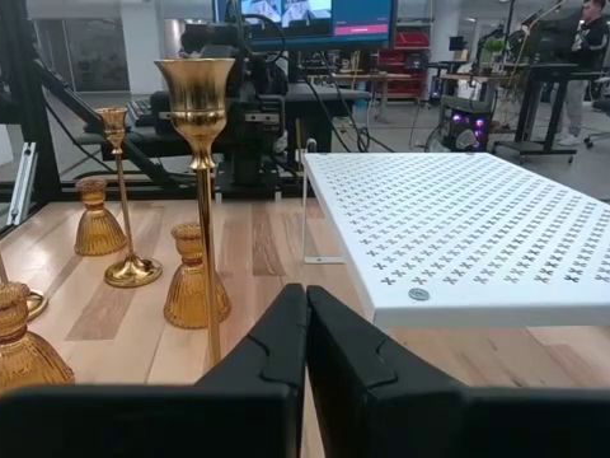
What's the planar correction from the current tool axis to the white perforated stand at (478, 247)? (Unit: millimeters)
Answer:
In the gripper frame, pointing the fingers straight at the white perforated stand at (478, 247) calls for a shift of 116mm to the right and 40mm down.
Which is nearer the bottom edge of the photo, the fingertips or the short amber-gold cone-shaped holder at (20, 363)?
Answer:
The short amber-gold cone-shaped holder at (20, 363) is closer to the bottom edge than the fingertips.
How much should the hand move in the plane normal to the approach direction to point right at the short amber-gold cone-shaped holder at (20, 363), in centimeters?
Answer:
The gripper should go 18.6cm to the left and 13.5cm down.
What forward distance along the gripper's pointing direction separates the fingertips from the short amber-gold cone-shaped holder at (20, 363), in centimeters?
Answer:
Roughly 14.5cm ahead of the tips.
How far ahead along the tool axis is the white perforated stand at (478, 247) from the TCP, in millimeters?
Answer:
133mm.
